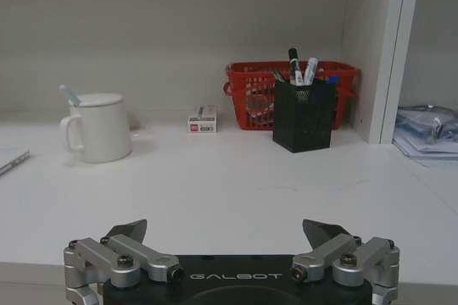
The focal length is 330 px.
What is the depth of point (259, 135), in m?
0.62
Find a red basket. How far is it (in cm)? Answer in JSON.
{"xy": [251, 90], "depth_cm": 61.3}
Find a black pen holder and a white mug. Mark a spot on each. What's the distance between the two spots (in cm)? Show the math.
Black pen holder: pixel (303, 113), depth: about 52.3 cm
White mug: pixel (99, 125), depth: about 50.2 cm
Gap across the image: about 31.3 cm
Depth gap = 52.3 - 50.2 = 2.1 cm
Total distance = sqrt(gap across the image^2 + depth gap^2) = sqrt(31.3^2 + 2.1^2) = 31.4 cm
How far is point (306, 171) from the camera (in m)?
0.47
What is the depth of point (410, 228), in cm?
33.4
